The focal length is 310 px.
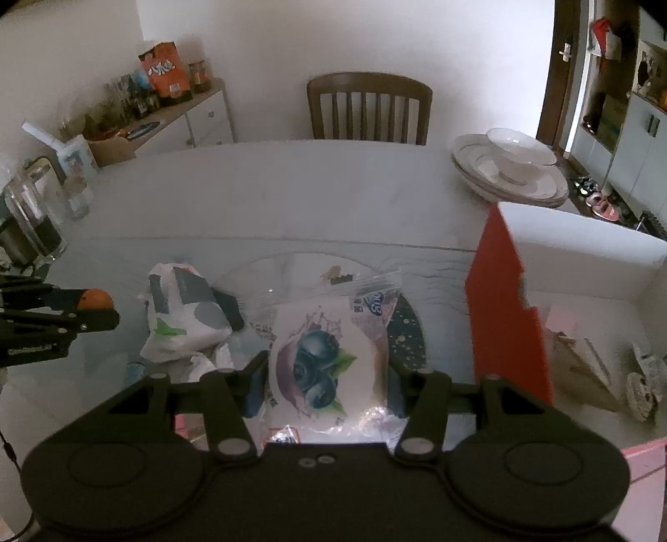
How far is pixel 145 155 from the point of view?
69.9 cm

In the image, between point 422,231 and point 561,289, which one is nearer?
point 561,289

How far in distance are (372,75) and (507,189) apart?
0.816 meters

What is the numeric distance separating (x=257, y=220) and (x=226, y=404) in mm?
358

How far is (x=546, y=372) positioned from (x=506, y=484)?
4.93 inches

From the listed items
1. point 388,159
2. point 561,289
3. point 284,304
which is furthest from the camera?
point 388,159

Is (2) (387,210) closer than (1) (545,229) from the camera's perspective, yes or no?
No

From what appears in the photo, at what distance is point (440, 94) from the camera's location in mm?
947

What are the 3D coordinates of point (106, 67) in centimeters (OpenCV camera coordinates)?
(-80.3, -79.4, 70.1)

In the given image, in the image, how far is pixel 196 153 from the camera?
23.36 inches

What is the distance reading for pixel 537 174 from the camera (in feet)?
1.132

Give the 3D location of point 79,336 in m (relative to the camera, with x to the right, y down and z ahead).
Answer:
(-0.310, 0.065, 0.297)

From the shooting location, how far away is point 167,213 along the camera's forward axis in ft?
1.465

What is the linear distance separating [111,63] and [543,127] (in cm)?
322.7

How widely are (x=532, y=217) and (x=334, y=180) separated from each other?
30.5cm

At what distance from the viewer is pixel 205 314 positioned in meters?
0.269

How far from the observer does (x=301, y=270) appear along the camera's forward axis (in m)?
0.339

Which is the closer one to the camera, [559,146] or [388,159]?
[388,159]

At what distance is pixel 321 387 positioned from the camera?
0.113 m

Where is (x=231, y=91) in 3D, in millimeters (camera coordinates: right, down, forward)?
(-384, -790, 1049)

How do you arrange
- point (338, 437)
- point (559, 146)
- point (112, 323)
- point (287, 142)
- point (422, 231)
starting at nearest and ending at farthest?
point (338, 437) < point (112, 323) < point (422, 231) < point (287, 142) < point (559, 146)

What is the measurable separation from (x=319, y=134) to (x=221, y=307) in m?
0.996

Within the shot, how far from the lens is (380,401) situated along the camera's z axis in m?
0.112
